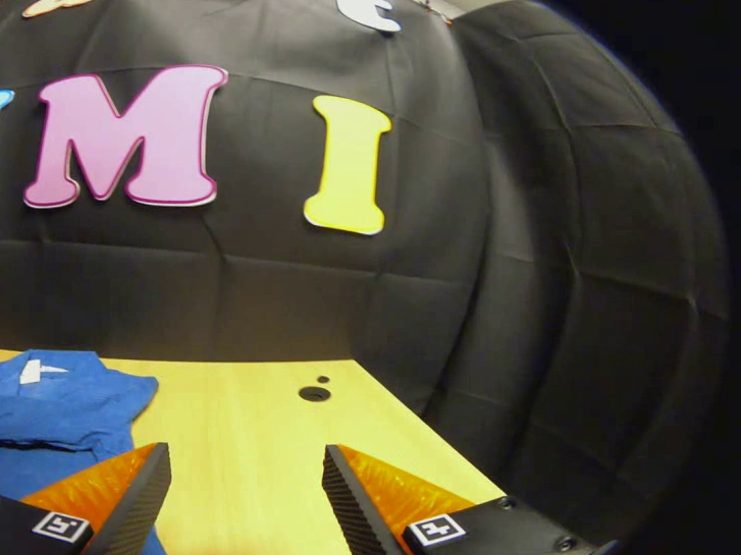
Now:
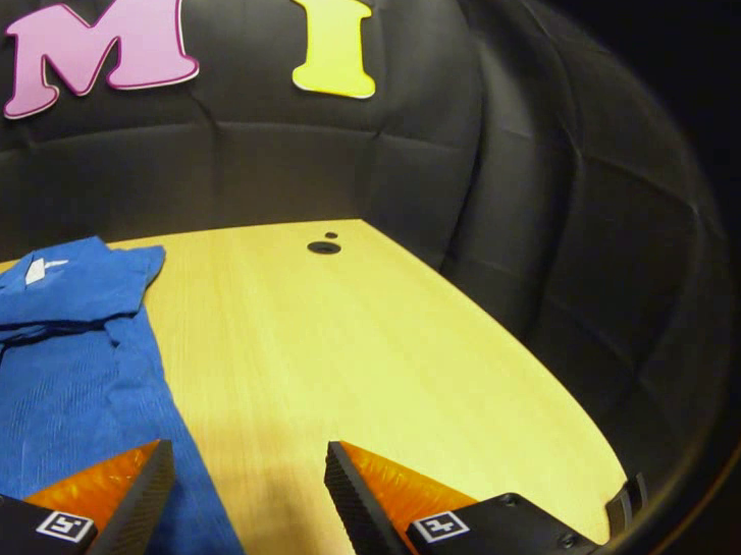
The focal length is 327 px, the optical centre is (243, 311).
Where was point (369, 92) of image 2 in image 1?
[377, 227]
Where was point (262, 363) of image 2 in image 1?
[239, 514]
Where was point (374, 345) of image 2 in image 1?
hidden
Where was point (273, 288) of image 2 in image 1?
[259, 436]
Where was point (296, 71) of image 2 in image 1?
[308, 202]
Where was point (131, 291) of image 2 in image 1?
[121, 420]
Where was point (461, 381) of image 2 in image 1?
hidden
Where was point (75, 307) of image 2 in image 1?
[65, 423]
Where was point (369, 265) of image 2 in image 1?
[356, 413]
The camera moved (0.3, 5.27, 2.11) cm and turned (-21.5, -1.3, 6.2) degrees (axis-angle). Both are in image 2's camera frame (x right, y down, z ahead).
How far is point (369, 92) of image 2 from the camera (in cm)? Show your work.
Same point in image 1: (377, 227)
Lens distortion: too large to triangulate
Estimated depth ≈ 41.3 cm
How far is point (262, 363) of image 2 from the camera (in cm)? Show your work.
Same point in image 1: (239, 514)
Lens distortion: too large to triangulate
Estimated depth ≈ 27.8 cm
